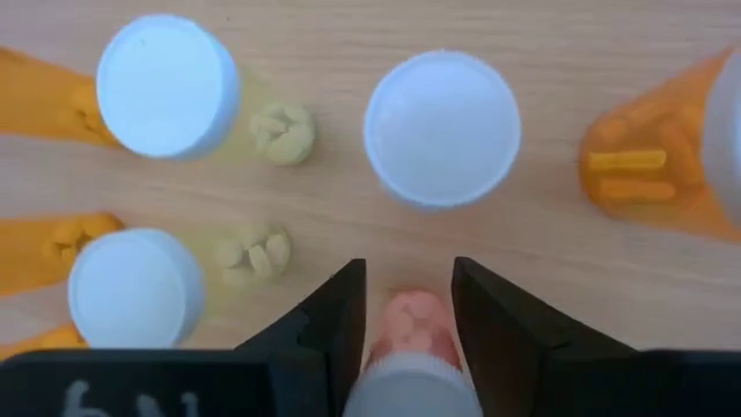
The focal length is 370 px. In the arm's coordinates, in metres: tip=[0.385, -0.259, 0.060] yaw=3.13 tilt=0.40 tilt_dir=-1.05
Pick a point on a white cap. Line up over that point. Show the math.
White cap: pixel (168, 74)
Spot straight below the gripper: (418, 261)
Offset right in the picture ~ -0.044 m
Offset up in the picture ~ 0.046 m
Picture right, in the arm's axes = (cos(yaw), sin(yaw)) = (cos(3.13), sin(3.13)) = (-1.000, 0.012)
Picture up, in the arm's axes = (-sin(yaw), cos(yaw)) = (-0.012, -1.000)
Move = offset right * picture right + offset up * picture up = -0.044 * (-1.000, 0.012) + 0.046 * (-0.012, -1.000) = (0.043, -0.047) m
Target = tip + move = (0.385, -0.259) + (0.043, -0.047) = (0.428, -0.306) m
Length of the move = sqrt(0.043**2 + (-0.047)**2) = 0.064 m
Lined up to begin with (within 0.02 m)? 0.064 >= 0.02, so no
